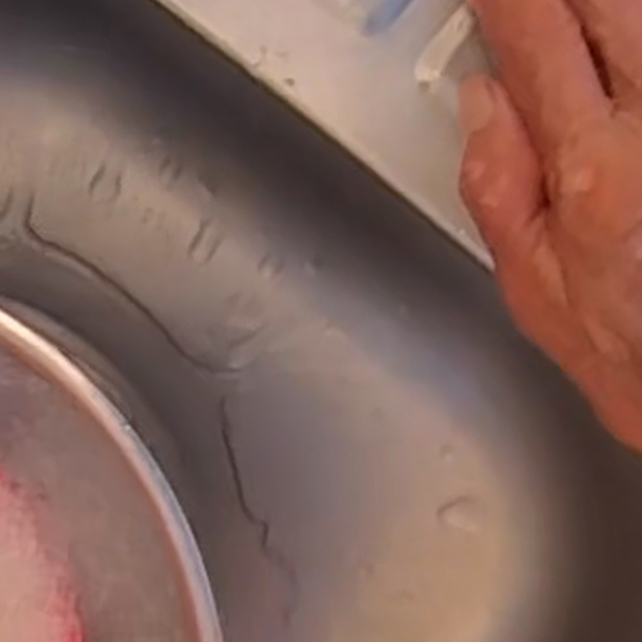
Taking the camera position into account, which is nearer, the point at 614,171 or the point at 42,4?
the point at 614,171

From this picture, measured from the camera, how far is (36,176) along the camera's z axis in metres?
0.428

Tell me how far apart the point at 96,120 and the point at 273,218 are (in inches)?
2.83

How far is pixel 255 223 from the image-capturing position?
42.6 cm

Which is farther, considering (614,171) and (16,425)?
(16,425)

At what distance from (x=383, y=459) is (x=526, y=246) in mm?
183

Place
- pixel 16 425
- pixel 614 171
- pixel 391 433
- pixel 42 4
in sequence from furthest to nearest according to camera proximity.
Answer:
pixel 391 433, pixel 42 4, pixel 16 425, pixel 614 171

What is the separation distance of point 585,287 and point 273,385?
0.640 feet

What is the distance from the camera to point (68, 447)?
33.4 cm

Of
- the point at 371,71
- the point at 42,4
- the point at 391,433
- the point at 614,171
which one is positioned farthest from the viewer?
the point at 391,433

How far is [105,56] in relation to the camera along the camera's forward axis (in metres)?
0.407

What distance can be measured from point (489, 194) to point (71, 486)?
148mm

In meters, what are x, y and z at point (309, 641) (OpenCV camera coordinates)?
(-0.005, 0.115, 0.444)

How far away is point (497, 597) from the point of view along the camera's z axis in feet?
1.397

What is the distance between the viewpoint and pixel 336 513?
0.441m

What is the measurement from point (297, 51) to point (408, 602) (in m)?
0.220

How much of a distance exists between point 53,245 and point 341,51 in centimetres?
17.7

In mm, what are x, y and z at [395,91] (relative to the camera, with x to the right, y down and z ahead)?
(18, -57, 298)

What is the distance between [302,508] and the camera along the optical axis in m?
0.442

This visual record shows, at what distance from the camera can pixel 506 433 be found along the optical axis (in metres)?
0.412

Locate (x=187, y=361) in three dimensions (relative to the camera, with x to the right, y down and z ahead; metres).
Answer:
(-0.049, 0.015, 0.439)

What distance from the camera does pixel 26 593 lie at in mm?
330
